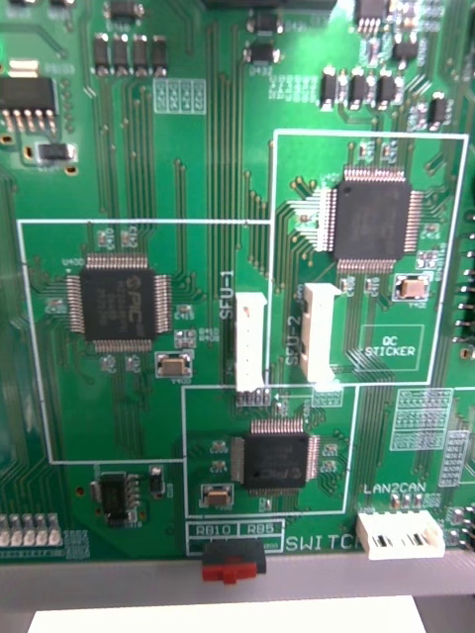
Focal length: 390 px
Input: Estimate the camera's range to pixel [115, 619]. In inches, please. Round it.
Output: 9 in
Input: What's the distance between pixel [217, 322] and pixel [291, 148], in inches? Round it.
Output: 1 in
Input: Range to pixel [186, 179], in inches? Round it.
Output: 2 in
